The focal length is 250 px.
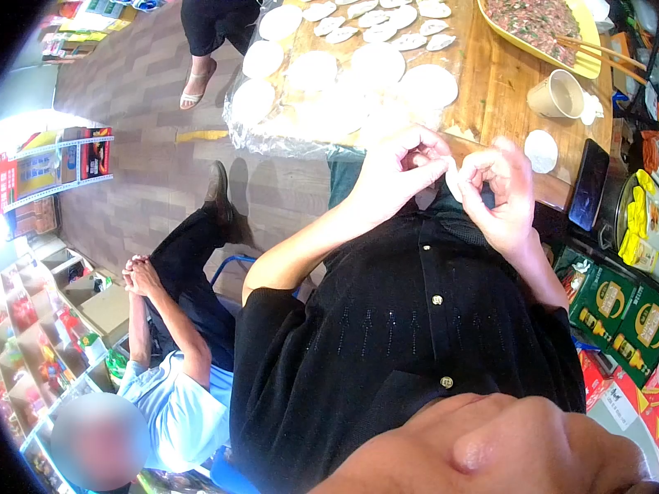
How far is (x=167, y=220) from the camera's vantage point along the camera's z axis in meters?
1.307

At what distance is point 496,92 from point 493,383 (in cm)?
39.7

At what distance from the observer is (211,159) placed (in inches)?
44.89

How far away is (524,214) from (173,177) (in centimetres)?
154.7

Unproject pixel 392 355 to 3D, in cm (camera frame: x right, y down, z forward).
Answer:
(5.4, 9.7, 20.5)

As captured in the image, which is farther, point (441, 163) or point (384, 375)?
point (441, 163)

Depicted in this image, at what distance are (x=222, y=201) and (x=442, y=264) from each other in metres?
0.939

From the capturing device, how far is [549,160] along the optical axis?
27.6 cm

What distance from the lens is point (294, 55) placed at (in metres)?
0.331

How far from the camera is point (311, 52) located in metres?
0.324

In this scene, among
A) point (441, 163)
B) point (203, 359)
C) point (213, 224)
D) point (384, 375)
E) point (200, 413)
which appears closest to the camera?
point (384, 375)

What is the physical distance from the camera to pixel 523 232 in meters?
0.194

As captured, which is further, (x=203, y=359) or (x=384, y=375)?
(x=203, y=359)

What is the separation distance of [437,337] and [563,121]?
1.388ft

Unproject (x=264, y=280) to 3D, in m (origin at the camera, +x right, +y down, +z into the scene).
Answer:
(-0.094, 0.048, 0.358)

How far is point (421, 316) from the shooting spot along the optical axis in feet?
0.764

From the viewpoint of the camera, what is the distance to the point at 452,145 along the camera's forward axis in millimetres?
323

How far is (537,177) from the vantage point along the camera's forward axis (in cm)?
29.9

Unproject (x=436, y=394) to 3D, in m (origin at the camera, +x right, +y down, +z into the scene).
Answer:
(0.081, 0.116, 0.161)

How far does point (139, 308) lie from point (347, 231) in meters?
0.827

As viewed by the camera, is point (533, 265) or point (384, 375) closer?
point (384, 375)

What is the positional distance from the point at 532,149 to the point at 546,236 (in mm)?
714

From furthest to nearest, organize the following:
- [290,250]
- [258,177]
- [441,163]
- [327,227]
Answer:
[258,177], [290,250], [327,227], [441,163]
